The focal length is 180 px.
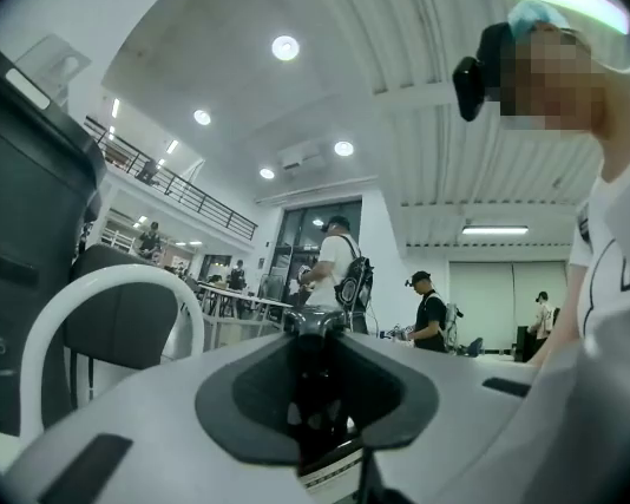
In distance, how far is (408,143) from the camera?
5.522ft

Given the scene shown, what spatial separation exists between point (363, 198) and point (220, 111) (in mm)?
5075

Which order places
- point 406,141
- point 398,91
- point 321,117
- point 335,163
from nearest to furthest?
point 398,91, point 406,141, point 321,117, point 335,163

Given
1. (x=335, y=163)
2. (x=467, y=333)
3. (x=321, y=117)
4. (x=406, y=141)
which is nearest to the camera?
(x=406, y=141)

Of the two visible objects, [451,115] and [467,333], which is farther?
[467,333]

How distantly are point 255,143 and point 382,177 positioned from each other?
4.678 metres

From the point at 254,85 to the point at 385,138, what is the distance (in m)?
3.980

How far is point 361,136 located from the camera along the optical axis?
4.214m

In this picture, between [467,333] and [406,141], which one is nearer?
[406,141]

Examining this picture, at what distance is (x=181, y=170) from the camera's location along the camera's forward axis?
15.423 feet

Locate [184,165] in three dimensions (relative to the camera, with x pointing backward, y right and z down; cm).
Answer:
(-473.0, -431.7, -284.1)

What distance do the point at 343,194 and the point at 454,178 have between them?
13.325ft

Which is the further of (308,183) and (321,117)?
(308,183)

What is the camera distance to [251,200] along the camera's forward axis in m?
7.101

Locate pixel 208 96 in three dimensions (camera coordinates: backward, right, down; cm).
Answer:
(-328.5, -279.6, -408.7)

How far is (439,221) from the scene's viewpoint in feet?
10.009

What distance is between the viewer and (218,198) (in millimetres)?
5748

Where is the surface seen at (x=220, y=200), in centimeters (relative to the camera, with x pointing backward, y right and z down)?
(-579.2, -341.3, -186.0)

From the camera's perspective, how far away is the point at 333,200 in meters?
6.040

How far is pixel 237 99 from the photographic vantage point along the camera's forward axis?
3.523 meters

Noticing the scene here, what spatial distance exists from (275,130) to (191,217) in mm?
3652

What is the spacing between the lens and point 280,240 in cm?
678.3

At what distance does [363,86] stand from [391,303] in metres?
4.447
